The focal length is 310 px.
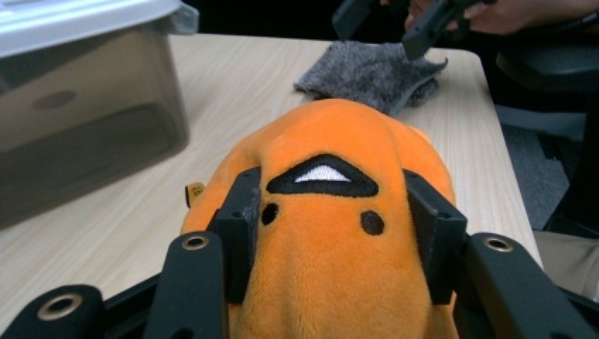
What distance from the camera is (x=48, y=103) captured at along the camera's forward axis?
0.665ft

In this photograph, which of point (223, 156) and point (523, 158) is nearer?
point (223, 156)

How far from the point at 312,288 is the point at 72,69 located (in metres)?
0.220

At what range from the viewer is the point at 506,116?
4.497ft

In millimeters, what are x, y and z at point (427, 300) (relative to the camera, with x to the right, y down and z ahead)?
(31, 31, 73)

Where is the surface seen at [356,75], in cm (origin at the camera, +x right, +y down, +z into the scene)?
(6.3, -10.5, 34.0)

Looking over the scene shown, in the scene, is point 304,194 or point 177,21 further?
point 177,21

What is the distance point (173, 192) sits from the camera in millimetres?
253

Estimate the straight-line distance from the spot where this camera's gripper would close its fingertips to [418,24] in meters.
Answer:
0.160

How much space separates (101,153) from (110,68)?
0.071m

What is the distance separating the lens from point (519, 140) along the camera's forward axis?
133.0 centimetres

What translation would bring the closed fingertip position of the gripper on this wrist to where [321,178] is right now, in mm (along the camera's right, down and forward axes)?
(-3, -5, -25)

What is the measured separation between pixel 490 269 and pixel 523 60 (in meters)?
0.315

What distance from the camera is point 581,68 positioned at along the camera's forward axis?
0.269m

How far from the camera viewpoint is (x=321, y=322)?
6.6 cm

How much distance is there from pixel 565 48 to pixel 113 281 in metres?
0.428

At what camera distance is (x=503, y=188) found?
0.240 m

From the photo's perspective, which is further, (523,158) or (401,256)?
(523,158)

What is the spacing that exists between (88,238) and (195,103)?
0.189 metres

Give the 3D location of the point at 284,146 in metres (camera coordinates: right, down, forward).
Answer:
(-0.005, -0.007, 0.097)

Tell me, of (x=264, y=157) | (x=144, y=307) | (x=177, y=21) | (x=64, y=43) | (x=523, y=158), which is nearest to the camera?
(x=144, y=307)

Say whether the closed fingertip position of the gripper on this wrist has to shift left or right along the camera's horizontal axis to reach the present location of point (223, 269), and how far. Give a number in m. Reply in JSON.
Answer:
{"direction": "left", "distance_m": 0.025}

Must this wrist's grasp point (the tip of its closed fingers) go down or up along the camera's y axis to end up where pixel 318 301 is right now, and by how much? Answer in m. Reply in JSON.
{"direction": "down", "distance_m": 0.022}

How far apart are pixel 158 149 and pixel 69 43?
0.351 feet

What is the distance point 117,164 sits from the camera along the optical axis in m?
0.260

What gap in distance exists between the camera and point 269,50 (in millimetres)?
469

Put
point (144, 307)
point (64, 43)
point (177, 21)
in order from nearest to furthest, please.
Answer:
point (144, 307) → point (64, 43) → point (177, 21)
